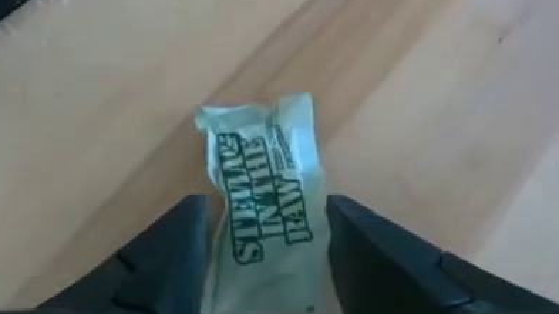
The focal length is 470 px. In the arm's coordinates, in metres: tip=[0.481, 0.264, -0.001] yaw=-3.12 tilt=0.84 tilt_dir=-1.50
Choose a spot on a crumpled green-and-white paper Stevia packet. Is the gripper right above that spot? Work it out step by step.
Crumpled green-and-white paper Stevia packet: pixel (263, 223)
Going straight down, the gripper lands at: (277, 220)
Offset right in the picture ≈ -0.004 m
Offset up in the picture ≈ -0.003 m
Picture right, in the arm's axes = (cos(yaw), sin(yaw)) = (cos(-3.12), sin(-3.12)) = (-1.000, -0.022)
Picture up, in the arm's axes = (-sin(yaw), cos(yaw)) = (0.022, -1.000)
Move = offset right × picture right + offset up × picture up = -0.004 × (-1.000, -0.022) + (-0.003) × (0.022, -1.000) = (0.004, 0.003) m
New position = tip + move = (0.481, 0.264) + (0.004, 0.003) = (0.485, 0.267) m
Length of the move = √(0.004² + 0.003²) = 0.005 m
Lined up (within 0.02 m)? 0.005 < 0.02, so yes
